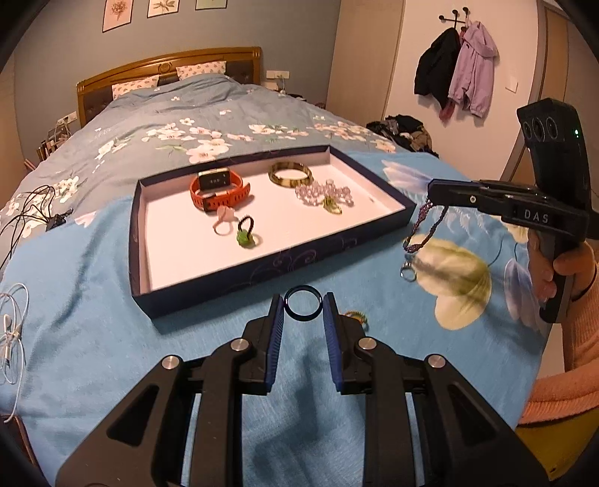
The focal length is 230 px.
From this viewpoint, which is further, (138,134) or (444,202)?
(138,134)

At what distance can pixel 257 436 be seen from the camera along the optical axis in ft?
0.324

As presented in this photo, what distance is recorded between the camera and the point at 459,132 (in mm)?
1224

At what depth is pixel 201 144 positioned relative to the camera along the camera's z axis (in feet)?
1.667

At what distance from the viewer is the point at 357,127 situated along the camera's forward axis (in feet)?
3.069

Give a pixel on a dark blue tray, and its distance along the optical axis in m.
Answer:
[262, 259], 0.167 m

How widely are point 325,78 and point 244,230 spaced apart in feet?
8.910

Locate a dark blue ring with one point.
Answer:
(303, 302)

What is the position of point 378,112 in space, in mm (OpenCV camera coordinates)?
(704, -1193, 1816)

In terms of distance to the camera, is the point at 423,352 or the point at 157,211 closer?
the point at 423,352

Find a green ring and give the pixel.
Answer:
(245, 234)

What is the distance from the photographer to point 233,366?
0.068 meters

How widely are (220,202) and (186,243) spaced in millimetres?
61

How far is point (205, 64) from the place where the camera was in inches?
54.19

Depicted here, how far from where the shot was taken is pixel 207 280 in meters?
0.151

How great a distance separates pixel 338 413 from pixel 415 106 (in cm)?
201.1

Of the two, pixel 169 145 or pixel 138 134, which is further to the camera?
pixel 138 134

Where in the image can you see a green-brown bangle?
(290,174)

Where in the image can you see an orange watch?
(219, 191)

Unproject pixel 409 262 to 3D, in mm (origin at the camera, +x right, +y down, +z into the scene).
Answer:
(112, 21, 222)

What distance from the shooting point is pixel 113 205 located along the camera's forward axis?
22.9cm

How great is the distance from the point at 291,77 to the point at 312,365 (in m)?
2.618
